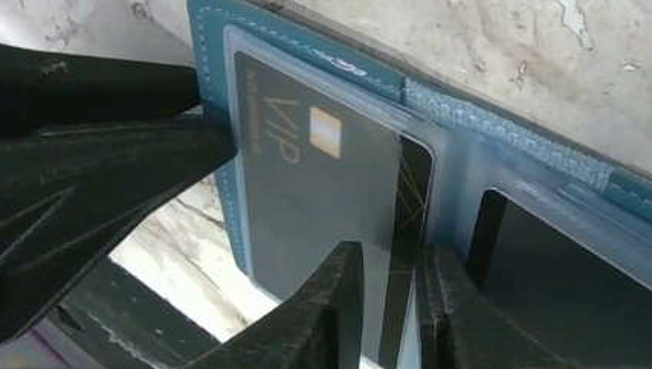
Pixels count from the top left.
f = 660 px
I'd like the distance from the camera to the grey credit card marked VIP at (303, 202). Report lengths in centimeters. No need to be exact. Just the number.
17
Give me the depth of the dark card at (594, 291). Report lengths in centimeters. No need to be exact. Just the number.
12
What's the range from the camera to pixel (542, 360)? Report lengths in centimeters. No need to be exact. Just the number.
8
